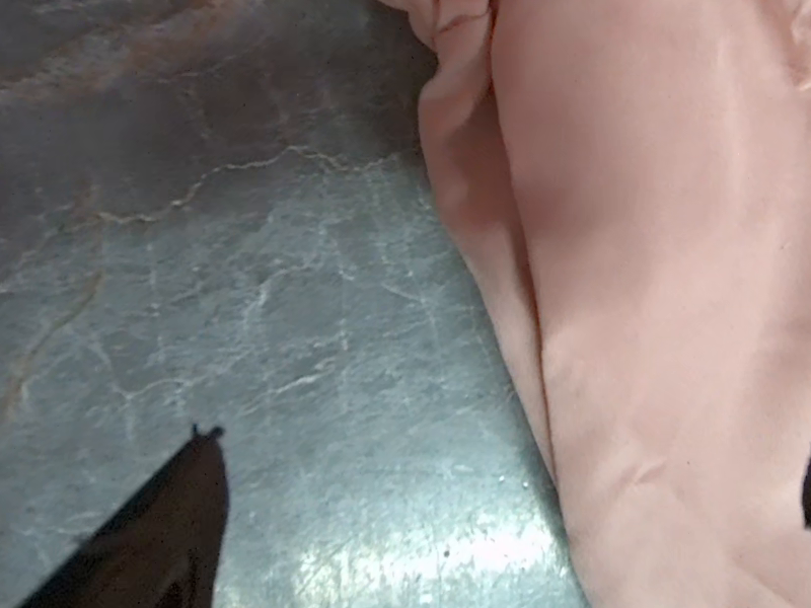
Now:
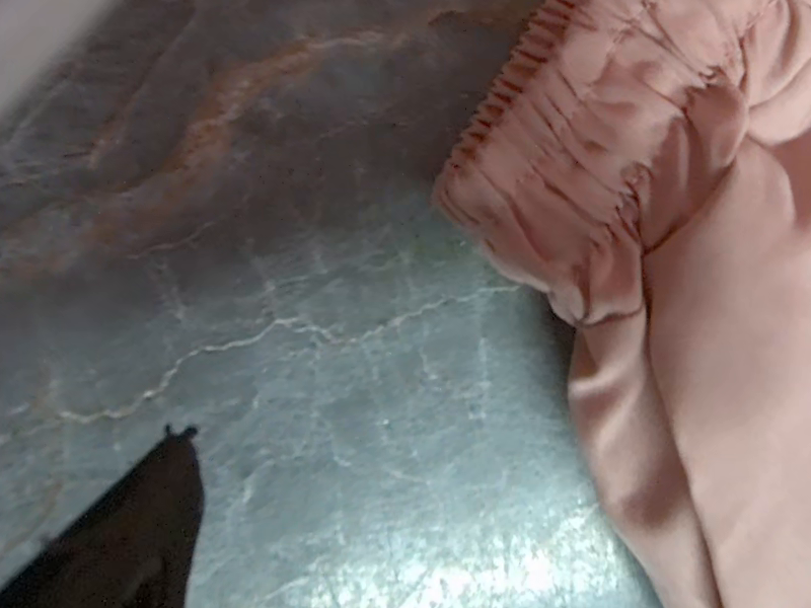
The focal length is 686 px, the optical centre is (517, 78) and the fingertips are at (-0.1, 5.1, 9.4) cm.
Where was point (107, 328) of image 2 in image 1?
[141, 143]
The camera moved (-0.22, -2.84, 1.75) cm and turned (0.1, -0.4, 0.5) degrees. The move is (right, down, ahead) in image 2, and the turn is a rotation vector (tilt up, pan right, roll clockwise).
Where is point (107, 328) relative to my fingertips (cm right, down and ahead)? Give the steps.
Same point in image 1: (141, 143)
Lens distortion: small
With the camera's turn undone = (141, 143) rotated by (-0.1, 0.4, -0.5) degrees = (148, 147)
Parallax in y = 147 - 328 = -181 px
Pixels from centre = 147 - 78 = 69 px
Depth = (focal length * move down - pixels from centre * move ahead) / parallax = (686 * (-2.84) - 69 * 1.75) / (-181) = (-1948.24 - 120.75) / (-181) = -2068.99 / (-181) = 11.4 cm
Right of the camera ~ -6.8 cm
Down from the camera ~ 3.9 cm
From the fingertips = (right, down, depth) - fingertips = (-6.8, 3.9, 11.4) - (-0.1, 5.1, 9.4) = (-6.7, -1.2, 2.0) cm
Between the fingers? no
